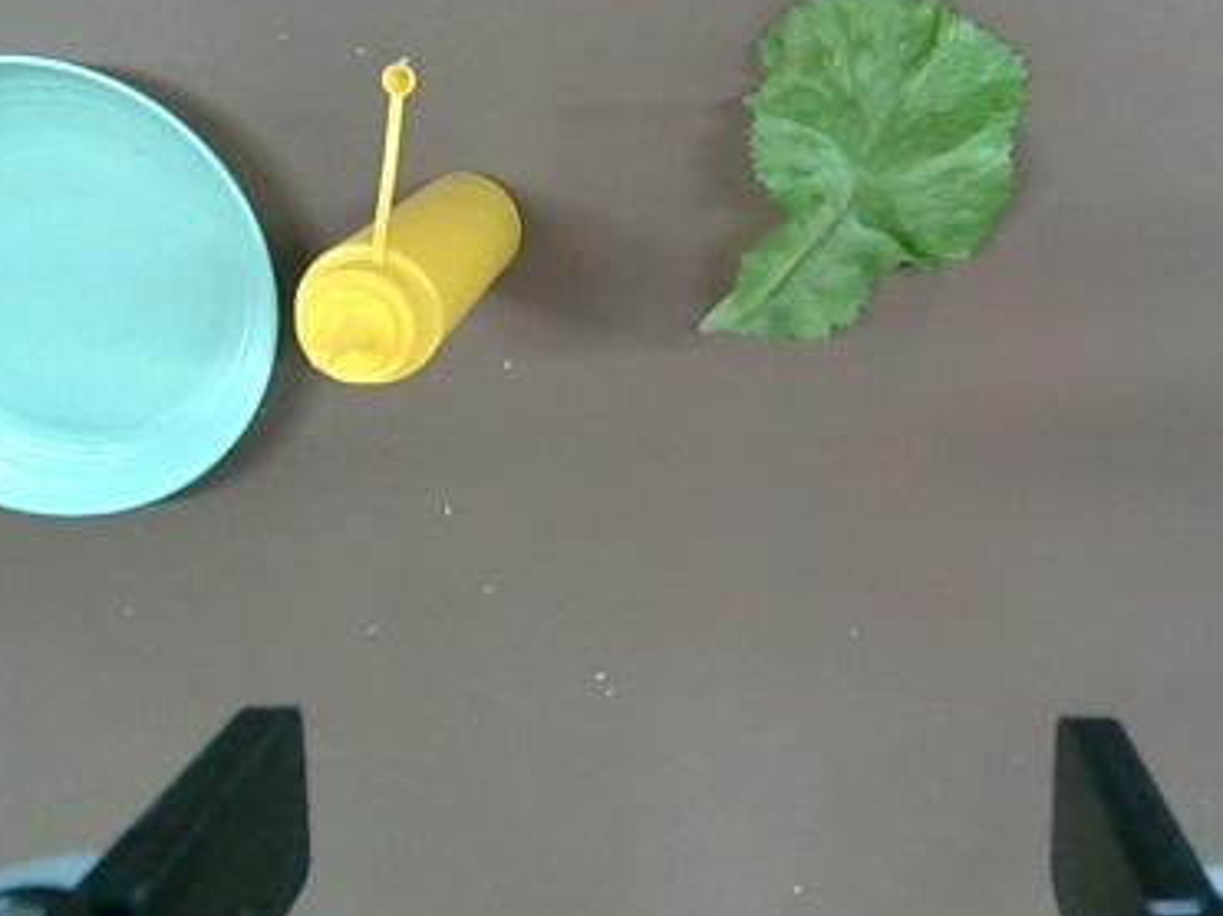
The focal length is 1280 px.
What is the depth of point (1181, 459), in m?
0.57
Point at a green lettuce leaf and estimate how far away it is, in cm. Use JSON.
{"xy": [868, 146], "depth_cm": 52.8}
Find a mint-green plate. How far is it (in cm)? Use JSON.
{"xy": [37, 288], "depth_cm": 54.7}
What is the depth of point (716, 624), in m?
0.59
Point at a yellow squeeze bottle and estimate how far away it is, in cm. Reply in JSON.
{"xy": [410, 281], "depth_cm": 40.9}
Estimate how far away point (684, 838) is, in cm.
62.2
